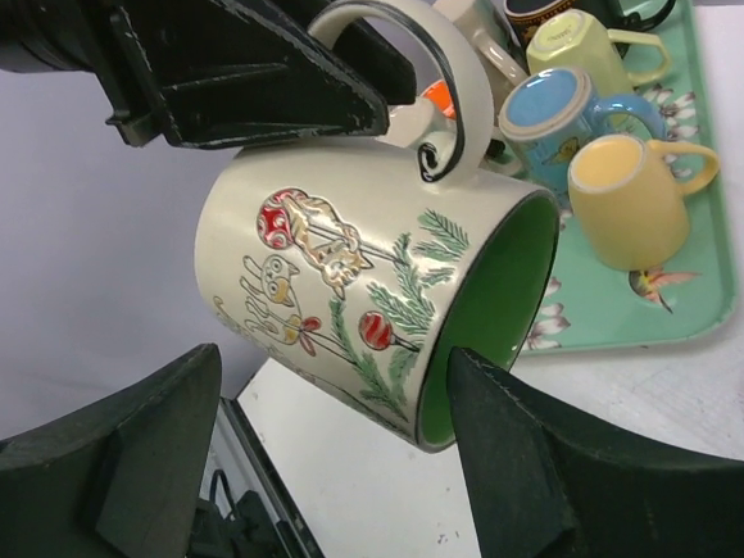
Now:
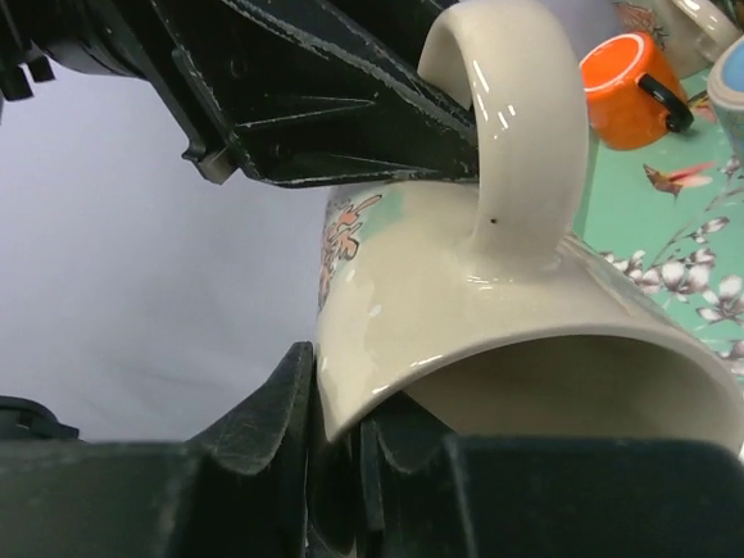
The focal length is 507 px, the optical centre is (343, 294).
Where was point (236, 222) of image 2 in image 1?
[113, 241]
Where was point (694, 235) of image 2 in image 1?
hidden
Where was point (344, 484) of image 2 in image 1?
moved
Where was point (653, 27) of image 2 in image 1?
hidden
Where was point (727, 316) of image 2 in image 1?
hidden
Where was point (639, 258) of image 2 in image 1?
hidden
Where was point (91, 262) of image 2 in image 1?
out of view
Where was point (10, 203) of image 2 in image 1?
out of view
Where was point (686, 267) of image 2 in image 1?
hidden
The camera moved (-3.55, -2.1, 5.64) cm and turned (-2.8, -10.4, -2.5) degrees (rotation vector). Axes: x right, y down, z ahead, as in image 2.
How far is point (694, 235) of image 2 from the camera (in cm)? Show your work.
Match in image 1: hidden, so can't triangulate
Depth: about 44.4 cm
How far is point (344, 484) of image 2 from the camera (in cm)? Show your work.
Match in image 1: it moved, so can't triangulate
Depth: about 10.2 cm
